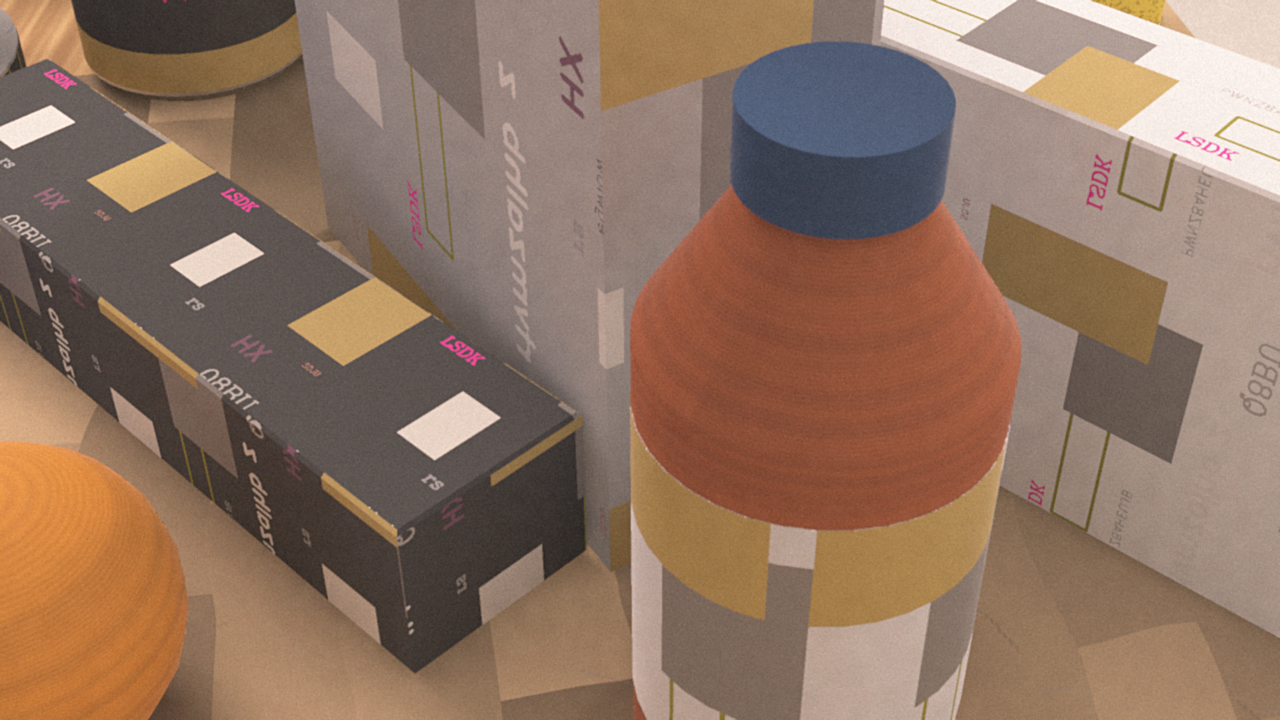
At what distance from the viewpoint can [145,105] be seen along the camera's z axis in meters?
0.482

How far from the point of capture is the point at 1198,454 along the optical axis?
320 mm

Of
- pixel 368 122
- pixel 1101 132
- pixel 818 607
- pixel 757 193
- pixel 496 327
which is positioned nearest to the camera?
pixel 757 193

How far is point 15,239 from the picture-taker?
37.0 centimetres

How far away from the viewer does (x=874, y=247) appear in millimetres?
230

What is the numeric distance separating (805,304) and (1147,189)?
9.7 cm

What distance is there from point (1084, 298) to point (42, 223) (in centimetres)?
22.0

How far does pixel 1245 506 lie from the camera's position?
318mm

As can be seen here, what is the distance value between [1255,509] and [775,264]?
13.4cm

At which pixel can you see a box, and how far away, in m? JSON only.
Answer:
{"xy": [281, 374], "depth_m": 0.332}

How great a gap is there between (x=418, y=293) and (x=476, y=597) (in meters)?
0.089

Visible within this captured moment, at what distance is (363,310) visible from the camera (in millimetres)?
347

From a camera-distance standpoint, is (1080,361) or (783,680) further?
(1080,361)

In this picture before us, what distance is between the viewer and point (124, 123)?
40.2 centimetres

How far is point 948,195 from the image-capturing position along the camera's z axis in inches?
13.04

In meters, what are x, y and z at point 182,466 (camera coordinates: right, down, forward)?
(-0.097, 0.023, 0.361)

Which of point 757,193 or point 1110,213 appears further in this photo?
point 1110,213

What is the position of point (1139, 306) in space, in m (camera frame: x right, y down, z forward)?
(0.091, -0.010, 0.313)
